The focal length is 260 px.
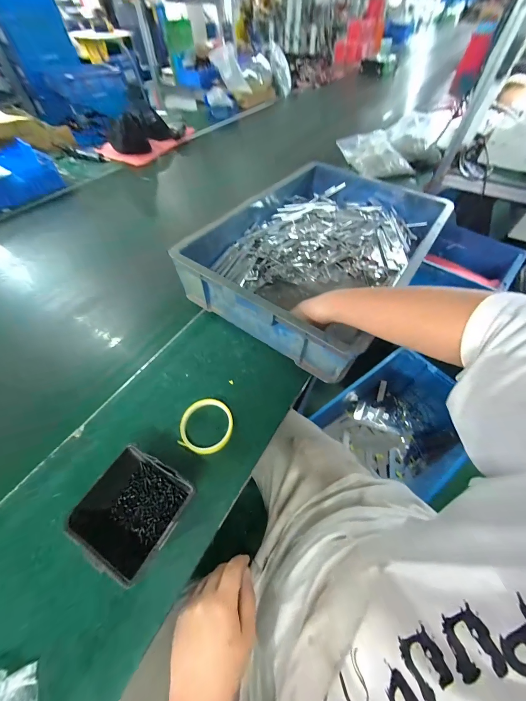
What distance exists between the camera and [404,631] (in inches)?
7.71

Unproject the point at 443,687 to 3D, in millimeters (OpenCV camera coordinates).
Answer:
(110, 206, 161)

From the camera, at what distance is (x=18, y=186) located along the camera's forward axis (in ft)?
2.842

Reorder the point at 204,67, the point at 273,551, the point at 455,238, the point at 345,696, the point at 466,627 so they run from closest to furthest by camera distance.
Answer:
the point at 466,627 → the point at 345,696 → the point at 273,551 → the point at 455,238 → the point at 204,67

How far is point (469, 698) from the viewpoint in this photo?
15.2 cm

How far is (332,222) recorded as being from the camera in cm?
70.9

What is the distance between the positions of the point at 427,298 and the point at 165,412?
45.4 centimetres

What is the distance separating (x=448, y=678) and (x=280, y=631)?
22.6cm

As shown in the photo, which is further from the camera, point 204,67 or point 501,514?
point 204,67

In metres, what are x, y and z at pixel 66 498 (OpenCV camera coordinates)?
(-0.291, 0.220, 0.389)

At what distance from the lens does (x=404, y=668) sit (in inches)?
7.25

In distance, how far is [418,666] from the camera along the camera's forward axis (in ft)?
0.574

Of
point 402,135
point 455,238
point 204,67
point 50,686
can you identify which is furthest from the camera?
point 204,67

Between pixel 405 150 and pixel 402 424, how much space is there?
3.988ft

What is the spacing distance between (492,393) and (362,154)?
1229mm

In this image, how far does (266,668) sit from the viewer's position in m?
0.318

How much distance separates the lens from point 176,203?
3.912ft

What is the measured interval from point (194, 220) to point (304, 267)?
846mm

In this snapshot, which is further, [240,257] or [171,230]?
[171,230]

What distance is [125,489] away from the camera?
383 millimetres

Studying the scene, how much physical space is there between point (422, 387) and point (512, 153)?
1.042 meters

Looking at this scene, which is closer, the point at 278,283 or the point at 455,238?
the point at 278,283

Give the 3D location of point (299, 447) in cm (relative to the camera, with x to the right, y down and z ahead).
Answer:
(7.6, 20.6, 55.9)
